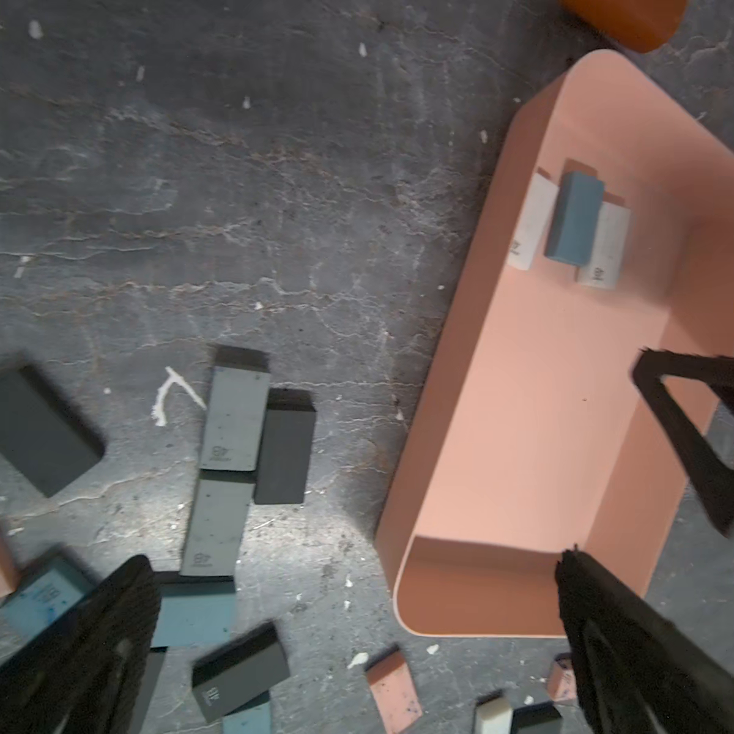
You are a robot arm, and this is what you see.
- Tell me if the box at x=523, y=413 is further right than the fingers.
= yes
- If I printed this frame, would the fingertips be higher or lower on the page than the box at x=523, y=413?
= lower
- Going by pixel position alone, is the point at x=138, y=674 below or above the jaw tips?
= below
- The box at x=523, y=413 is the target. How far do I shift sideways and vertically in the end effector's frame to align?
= right by 9.9 cm, then down by 5.5 cm
